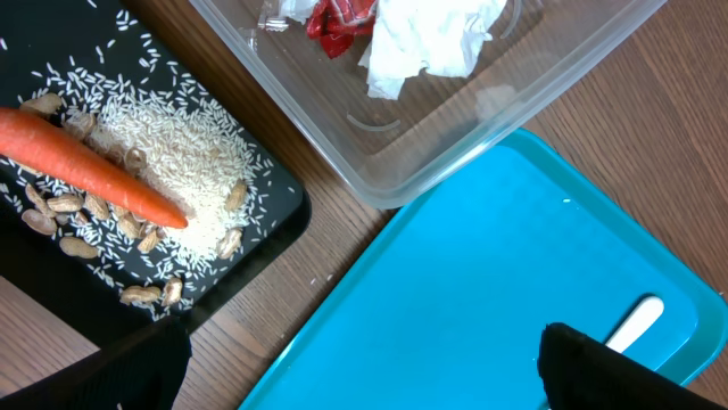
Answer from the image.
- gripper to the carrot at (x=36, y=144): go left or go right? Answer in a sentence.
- In the photo, the carrot at (x=36, y=144) is found to the left of the gripper.
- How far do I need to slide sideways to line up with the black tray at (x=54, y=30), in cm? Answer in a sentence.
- The arm's lateral step to align the jaws with the black tray at (x=54, y=30) is 20.2 centimetres left.
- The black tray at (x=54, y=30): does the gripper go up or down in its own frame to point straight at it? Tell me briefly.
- Go up.
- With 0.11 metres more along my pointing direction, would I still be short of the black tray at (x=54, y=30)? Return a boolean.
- true
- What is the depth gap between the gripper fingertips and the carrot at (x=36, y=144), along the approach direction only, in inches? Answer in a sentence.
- Along the gripper's pointing direction, the carrot at (x=36, y=144) lies ahead of the fingertips by 5.8 inches.
